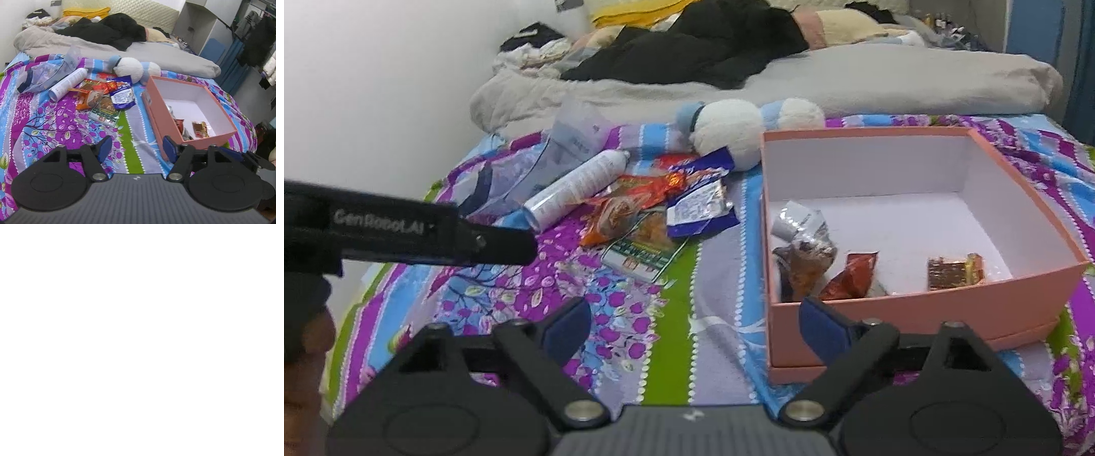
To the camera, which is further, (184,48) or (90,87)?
(184,48)

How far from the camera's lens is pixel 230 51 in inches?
74.36

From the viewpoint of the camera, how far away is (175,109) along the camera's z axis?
0.591 metres

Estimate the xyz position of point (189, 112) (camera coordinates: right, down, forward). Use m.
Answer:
(0.256, 0.016, 0.611)

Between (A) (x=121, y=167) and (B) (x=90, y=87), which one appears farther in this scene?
(B) (x=90, y=87)

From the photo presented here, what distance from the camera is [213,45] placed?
159.7cm

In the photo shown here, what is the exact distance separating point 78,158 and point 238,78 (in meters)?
2.714

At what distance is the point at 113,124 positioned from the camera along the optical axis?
0.431 m

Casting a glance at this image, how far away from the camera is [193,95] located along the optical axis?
651 millimetres

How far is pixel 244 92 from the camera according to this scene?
1860 mm

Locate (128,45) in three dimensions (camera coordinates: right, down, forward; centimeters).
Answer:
(-6.6, -44.7, 83.4)

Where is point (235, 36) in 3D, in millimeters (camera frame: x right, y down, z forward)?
(1847, -1370, 1636)

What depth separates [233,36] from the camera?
166.2 centimetres

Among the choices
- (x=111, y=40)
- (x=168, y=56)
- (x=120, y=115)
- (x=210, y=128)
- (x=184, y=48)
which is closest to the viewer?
(x=120, y=115)

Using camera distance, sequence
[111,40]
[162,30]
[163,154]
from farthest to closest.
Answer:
[162,30] > [111,40] > [163,154]

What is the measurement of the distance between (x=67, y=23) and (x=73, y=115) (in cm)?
90.4

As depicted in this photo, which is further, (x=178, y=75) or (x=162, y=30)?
(x=162, y=30)

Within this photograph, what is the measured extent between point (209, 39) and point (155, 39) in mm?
1169

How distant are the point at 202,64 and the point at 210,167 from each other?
1.213 m

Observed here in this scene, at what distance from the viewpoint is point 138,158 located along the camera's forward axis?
368mm

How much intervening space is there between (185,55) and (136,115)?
844mm

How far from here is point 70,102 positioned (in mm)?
437

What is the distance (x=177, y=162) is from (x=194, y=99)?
668 mm
